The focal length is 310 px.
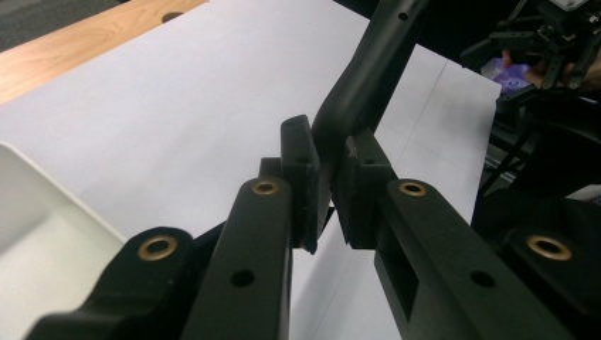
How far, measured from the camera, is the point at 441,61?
0.563 meters

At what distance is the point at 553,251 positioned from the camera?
0.063m

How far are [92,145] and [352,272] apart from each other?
0.294m

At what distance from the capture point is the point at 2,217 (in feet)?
0.782

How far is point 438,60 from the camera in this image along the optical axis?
563 mm

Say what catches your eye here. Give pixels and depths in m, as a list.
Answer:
- case [367, 70]: 0.106 m

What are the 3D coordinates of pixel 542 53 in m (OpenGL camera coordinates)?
(0.292, 0.142, -0.369)

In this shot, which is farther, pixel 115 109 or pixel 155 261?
pixel 115 109

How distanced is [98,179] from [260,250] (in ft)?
0.990

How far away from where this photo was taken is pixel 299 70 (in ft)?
1.504

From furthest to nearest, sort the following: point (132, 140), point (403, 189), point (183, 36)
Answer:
point (183, 36)
point (132, 140)
point (403, 189)

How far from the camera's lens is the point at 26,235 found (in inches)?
10.00

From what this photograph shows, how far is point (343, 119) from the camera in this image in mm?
105

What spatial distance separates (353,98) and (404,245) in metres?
0.056

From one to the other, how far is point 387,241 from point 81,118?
14.49 inches

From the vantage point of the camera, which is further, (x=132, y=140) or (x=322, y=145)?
(x=132, y=140)

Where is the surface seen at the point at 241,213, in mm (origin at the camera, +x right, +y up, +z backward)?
(-14, -10, -72)

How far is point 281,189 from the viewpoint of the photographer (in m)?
0.081
